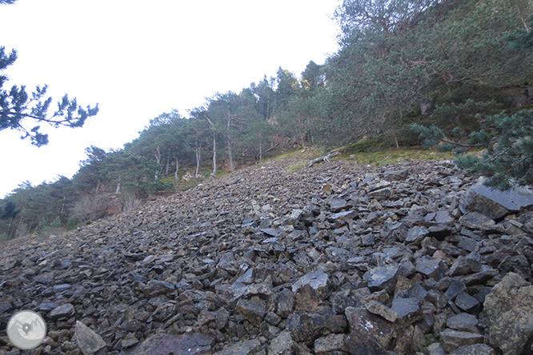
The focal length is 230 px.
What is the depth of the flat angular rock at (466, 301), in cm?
219.9
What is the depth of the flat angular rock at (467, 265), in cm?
260.7
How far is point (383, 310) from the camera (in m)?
2.07
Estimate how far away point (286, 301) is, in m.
2.66
